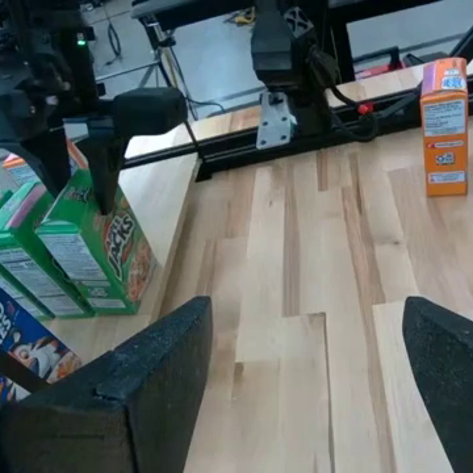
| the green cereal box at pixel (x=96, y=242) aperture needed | 8 centimeters |
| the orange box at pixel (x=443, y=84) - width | 4 centimeters |
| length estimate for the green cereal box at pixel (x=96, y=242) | 13 centimeters |
